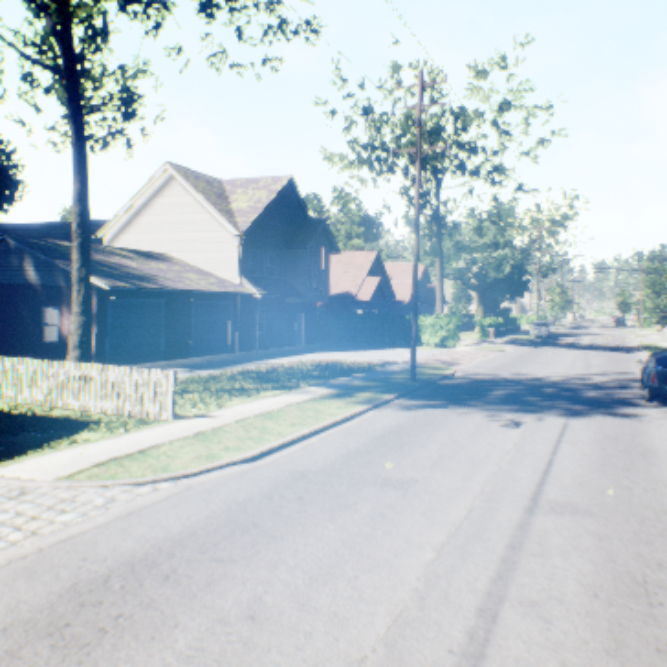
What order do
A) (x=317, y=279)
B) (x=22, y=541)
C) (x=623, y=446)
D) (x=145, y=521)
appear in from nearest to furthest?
1. (x=22, y=541)
2. (x=145, y=521)
3. (x=623, y=446)
4. (x=317, y=279)

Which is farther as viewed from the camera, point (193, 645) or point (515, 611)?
point (515, 611)

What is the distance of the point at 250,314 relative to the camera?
35.6 metres

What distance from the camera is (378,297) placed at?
169 ft

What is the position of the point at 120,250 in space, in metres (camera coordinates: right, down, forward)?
(-11.43, -4.64, 32.20)

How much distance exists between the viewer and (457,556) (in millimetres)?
7338

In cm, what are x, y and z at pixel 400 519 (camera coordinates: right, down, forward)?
(97, 260, 855)

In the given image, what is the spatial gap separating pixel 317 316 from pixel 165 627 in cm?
4086

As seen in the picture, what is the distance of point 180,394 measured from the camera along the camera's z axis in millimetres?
19048

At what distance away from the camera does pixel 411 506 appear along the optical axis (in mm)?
9101

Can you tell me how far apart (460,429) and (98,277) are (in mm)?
17020

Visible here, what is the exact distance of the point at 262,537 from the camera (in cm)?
790

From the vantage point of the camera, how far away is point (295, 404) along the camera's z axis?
17.3 meters

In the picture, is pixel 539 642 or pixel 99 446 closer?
pixel 539 642

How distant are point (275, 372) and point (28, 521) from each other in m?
16.2

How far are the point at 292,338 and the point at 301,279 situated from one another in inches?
167

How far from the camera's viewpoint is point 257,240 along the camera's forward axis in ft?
117

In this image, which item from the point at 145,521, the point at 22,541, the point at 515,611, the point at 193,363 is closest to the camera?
the point at 515,611

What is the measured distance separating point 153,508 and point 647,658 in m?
6.53

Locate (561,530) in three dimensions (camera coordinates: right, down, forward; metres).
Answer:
(3.16, 2.68, 8.16)

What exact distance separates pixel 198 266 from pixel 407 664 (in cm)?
3208

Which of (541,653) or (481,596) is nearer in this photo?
(541,653)

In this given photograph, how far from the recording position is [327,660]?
530 cm
